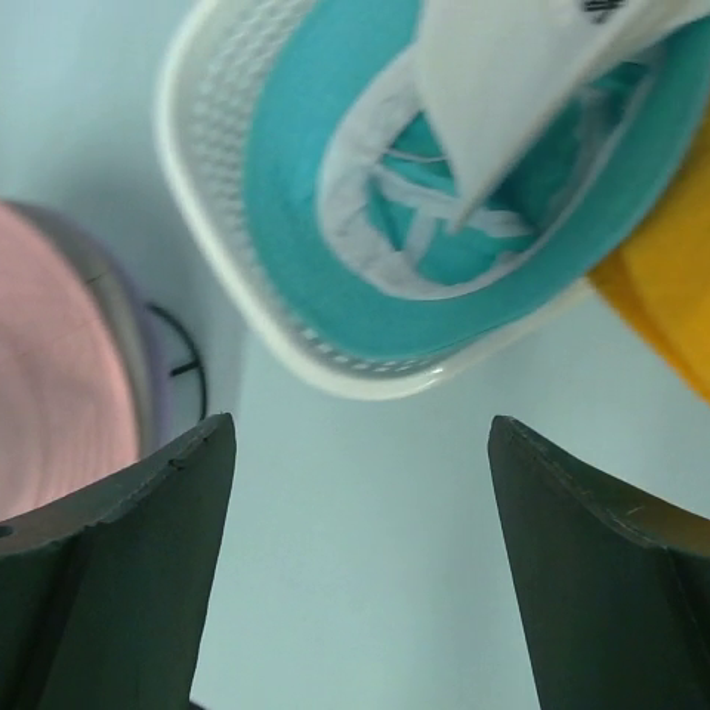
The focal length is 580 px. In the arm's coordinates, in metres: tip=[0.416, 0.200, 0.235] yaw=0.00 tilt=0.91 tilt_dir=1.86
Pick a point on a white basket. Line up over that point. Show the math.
White basket: pixel (222, 52)
Spot straight below the gripper: (488, 375)
Gap right in the image ≈ -0.138 m
Gap up in the image ≈ 0.187 m
Image right, in the arm's axes = (cos(yaw), sin(yaw)) = (cos(0.00), sin(0.00)) = (1.000, 0.000)
Image up, in the arm's axes = (-sin(yaw), cos(yaw)) = (0.000, 1.000)
Move = gap right × image right + gap up × image up = -0.138 × (1.000, 0.000) + 0.187 × (0.000, 1.000) = (-0.138, 0.187) m
Target = tip + move = (0.416, 0.200) + (-0.138, 0.187) = (0.278, 0.387) m
Distance to move = √((-0.138)² + 0.187²) = 0.232 m
Lined up already (within 0.02 m)? 0.232 ≥ 0.02, so no
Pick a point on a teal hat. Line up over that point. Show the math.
Teal hat: pixel (351, 200)
Spot straight below the gripper: (488, 375)
Gap right in the image ≈ -0.079 m
Gap up in the image ≈ 0.108 m
Image right, in the arm's axes = (cos(yaw), sin(yaw)) = (cos(0.00), sin(0.00)) = (1.000, 0.000)
Image up, in the arm's axes = (-sin(yaw), cos(yaw)) = (0.000, 1.000)
Move = gap right × image right + gap up × image up = -0.079 × (1.000, 0.000) + 0.108 × (0.000, 1.000) = (-0.079, 0.108) m
Target = tip + move = (0.416, 0.200) + (-0.079, 0.108) = (0.337, 0.308) m
Distance to move = √((-0.079)² + 0.108²) = 0.134 m
Lined up already (within 0.02 m)? 0.134 ≥ 0.02, so no
